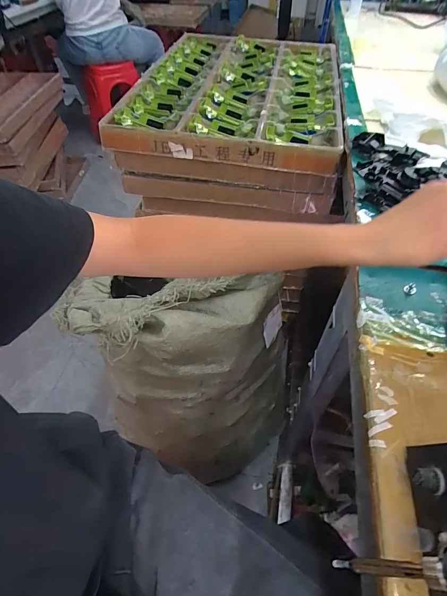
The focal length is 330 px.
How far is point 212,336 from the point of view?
0.594 meters

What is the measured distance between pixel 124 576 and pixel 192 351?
12.61 inches

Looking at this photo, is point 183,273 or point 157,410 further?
point 157,410

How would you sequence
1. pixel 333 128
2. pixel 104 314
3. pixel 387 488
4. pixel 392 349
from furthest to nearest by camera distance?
pixel 333 128, pixel 104 314, pixel 392 349, pixel 387 488

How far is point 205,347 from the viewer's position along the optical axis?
60.0 centimetres

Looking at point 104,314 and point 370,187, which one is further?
point 104,314

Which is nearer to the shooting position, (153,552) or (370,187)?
(153,552)

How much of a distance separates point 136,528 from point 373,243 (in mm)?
386

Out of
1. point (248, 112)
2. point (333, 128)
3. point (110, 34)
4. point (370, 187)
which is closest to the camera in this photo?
point (370, 187)

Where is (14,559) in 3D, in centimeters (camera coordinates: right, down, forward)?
(-17.6, 22.0, 28.0)

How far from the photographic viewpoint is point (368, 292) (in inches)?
14.25

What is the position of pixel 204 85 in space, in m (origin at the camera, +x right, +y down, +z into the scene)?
(-0.045, -0.509, 0.796)

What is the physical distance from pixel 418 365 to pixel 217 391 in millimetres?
446

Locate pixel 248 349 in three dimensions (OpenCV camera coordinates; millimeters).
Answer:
(50, 103, 668)

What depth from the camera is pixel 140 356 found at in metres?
0.627

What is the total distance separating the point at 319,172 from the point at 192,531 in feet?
1.928

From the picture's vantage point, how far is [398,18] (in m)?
1.158

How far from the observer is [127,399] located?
2.273 feet

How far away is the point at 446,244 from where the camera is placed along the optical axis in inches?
10.64

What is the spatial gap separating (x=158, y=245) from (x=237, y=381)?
0.440m

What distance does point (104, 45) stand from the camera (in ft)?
5.437

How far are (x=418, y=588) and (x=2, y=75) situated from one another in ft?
6.396

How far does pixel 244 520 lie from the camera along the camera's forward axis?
0.403 metres
